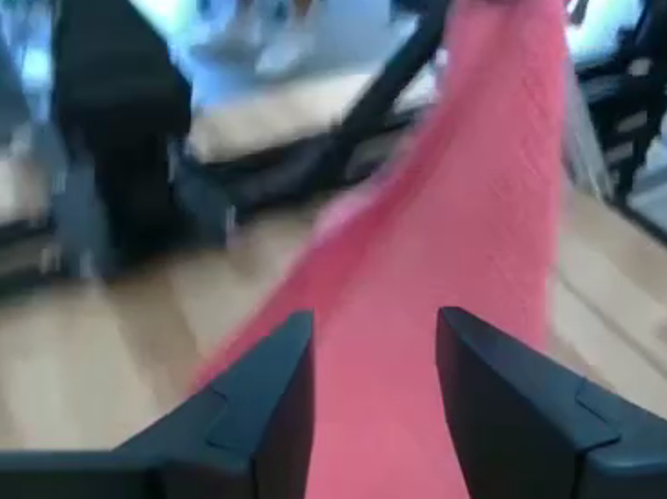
Q1. What distance is the spot at [555, 149] from the camera at? In inches, please. No need to be exact.
A1. 5 in

Q2. What distance is the spot at [111, 233] from the camera at? In inches, please. No need to be exact.
A2. 17 in

Q3. What distance is the spot at [75, 133] from the camera at? In inches, please. No need to be exact.
A3. 14 in

Q4. What distance is the spot at [511, 396] from the camera at? In inches, please. No need to be exact.
A4. 3 in

Q5. What distance is the spot at [346, 8] from the camera at? In inches, please. No need to be exact.
A5. 103 in

Q6. What distance is the spot at [571, 225] from the camera at? In inches, please. No need to be exact.
A6. 19 in

